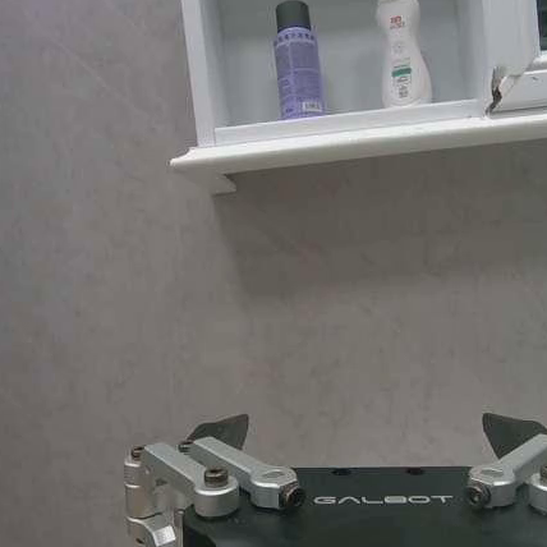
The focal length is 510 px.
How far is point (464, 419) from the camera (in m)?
0.599
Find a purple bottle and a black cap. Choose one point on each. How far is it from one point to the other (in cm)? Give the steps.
Purple bottle: pixel (297, 68), depth: about 49.5 cm
Black cap: pixel (292, 19), depth: about 49.4 cm
Difference in the image plane: about 4.9 cm
Depth difference = 49.5 - 49.4 = 0.1 cm
Total distance = sqrt(difference in the image plane^2 + depth difference^2) = sqrt(4.9^2 + 0.1^2) = 4.9 cm
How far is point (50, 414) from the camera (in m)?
0.613
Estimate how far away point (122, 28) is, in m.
0.579
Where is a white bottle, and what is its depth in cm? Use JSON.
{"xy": [408, 84], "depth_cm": 49.1}
